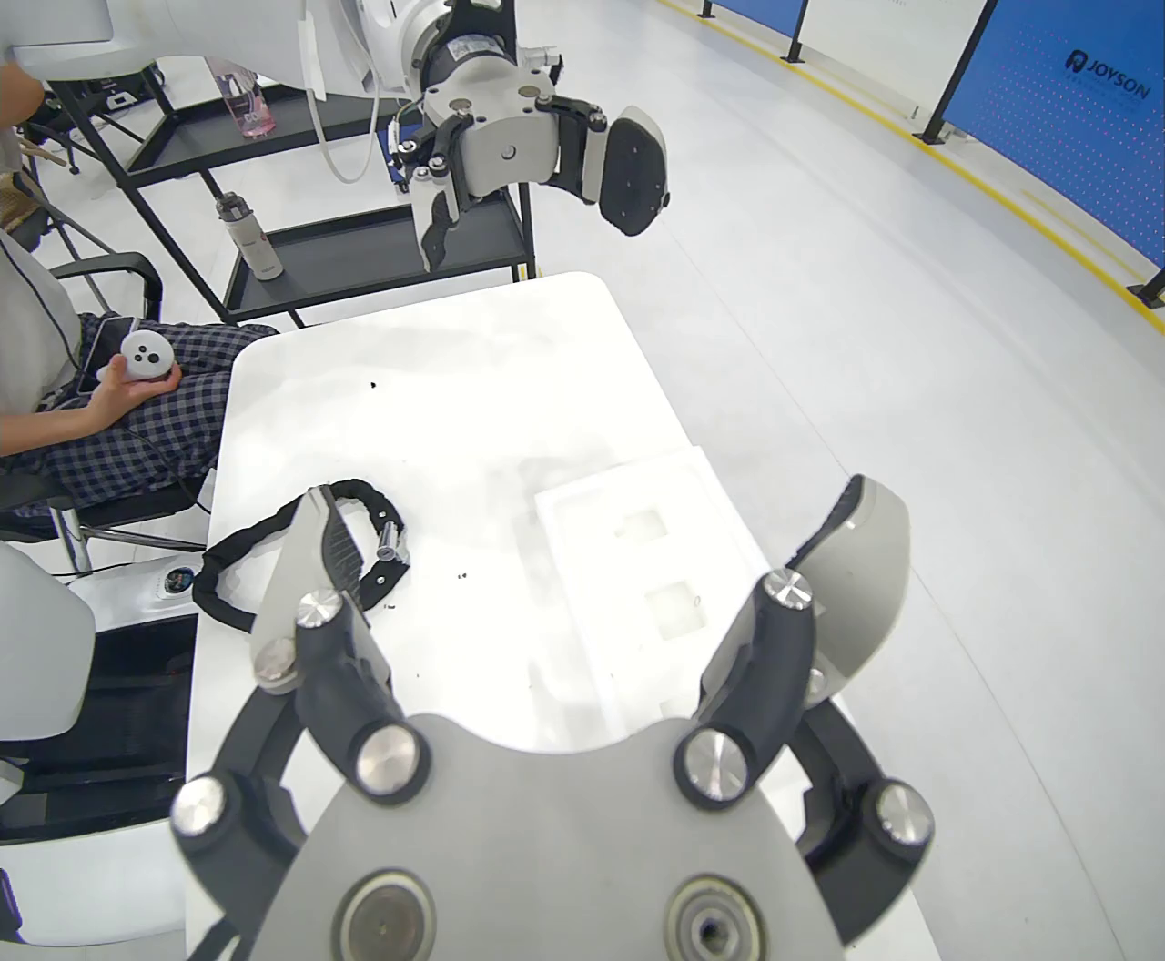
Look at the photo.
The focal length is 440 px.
(1) I'm wondering whether the controller is less wide than 50 mm. Answer yes or no.
Solution: no
(2) What distance is there between the black shelf cart located at [300, 247] and the controller located at [146, 358]?
Solution: I get 624 mm.
(3) Of the controller and the black shelf cart, which sits deeper in the scene?
Solution: I'd go with the black shelf cart.
